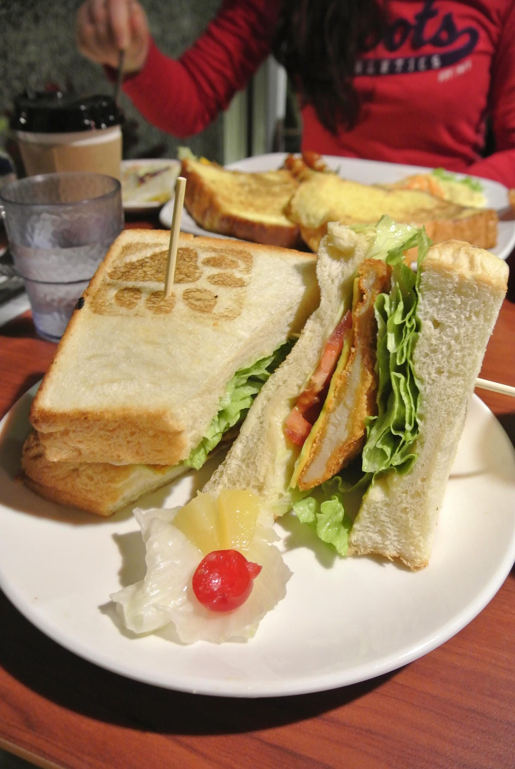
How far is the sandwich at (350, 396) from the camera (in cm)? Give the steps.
Opposite edges: (478, 249), (350, 552)
Actual size ≈ 13.2 cm
Size in the image = √((478 - 350)² + (552 - 249)²) = 329 px
Focal length ≈ 580 px
Depth = focal length × actual size / size in the image = 580 × 13.2 / 329 = 23.3 cm
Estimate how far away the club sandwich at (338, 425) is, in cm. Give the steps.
Opposite edges: (483, 250), (351, 554)
Actual size ≈ 13.3 cm
Size in the image = √((483 - 351)² + (554 - 250)²) = 331 px
Depth = focal length × actual size / size in the image = 580 × 13.3 / 331 = 23.3 cm
